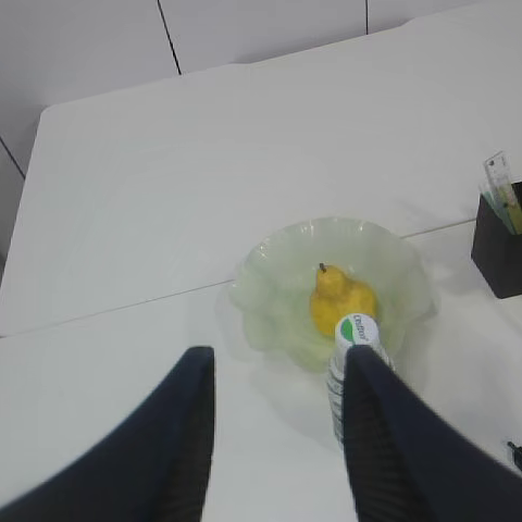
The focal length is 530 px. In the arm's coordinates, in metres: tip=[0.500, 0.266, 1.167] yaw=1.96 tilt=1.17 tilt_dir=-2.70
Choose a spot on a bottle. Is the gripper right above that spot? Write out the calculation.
Bottle: at (356, 328)
Going straight down, the gripper lands: below the picture
Offset right in the picture ≈ 0.034 m
Offset up in the picture ≈ 0.174 m
Picture right, in the arm's axes = (cos(yaw), sin(yaw)) = (cos(1.96), sin(1.96)) = (-0.379, 0.925)
Picture up, in the arm's axes = (-sin(yaw), cos(yaw)) = (-0.925, -0.379)
Move = offset right · picture right + offset up · picture up = 0.034 · (-0.379, 0.925) + 0.174 · (-0.925, -0.379) = (-0.174, -0.034) m
New position = tip + move = (0.500, 0.266) + (-0.174, -0.034) = (0.326, 0.232) m
Distance to move = √((-0.174)² + (-0.034)²) = 0.177 m
Lined up (within 0.02 m)? 0.177 ≥ 0.02, so no
